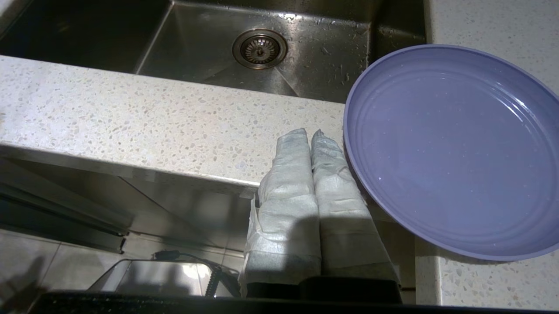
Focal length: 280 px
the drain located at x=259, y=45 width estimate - 4.5in.
